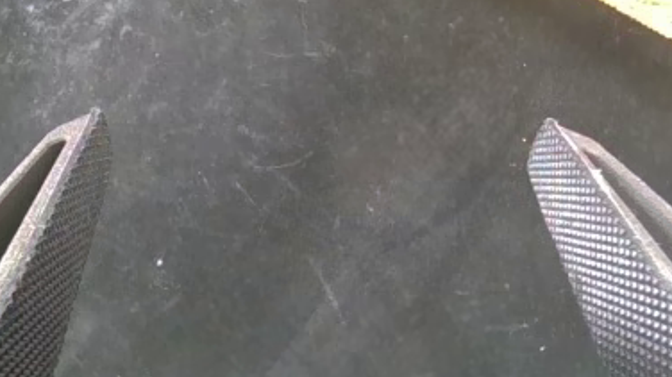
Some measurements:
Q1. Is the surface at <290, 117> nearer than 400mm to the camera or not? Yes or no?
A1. Yes.

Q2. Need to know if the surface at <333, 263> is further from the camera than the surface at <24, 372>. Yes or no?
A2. Yes.

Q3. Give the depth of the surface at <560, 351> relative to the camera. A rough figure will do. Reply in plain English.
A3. Somewhere near 261mm.

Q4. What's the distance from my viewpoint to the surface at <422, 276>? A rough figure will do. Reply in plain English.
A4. It's about 270mm away.

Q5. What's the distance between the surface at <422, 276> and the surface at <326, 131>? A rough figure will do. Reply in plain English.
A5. Approximately 81mm.

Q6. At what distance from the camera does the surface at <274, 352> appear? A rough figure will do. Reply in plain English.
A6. Estimated at 272mm.

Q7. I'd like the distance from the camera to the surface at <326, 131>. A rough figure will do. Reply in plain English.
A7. Around 283mm.

